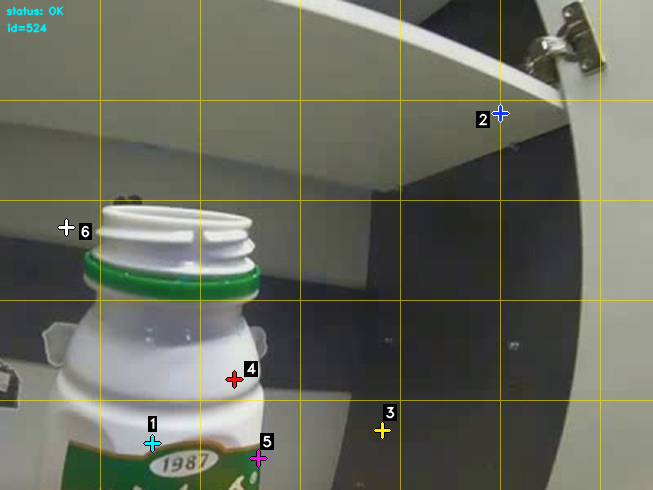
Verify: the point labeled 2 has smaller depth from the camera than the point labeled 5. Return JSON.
{"result": false}
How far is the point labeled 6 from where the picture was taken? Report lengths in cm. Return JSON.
{"result_cm": 41.2}
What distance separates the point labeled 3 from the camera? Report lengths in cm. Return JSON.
{"result_cm": 45.8}
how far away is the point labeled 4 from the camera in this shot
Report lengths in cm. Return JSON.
{"result_cm": 10.3}
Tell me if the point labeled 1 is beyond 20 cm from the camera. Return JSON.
{"result": false}
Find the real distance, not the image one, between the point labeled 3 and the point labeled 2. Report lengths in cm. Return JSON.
{"result_cm": 31.8}
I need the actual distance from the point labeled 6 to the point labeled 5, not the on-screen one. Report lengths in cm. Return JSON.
{"result_cm": 37.4}
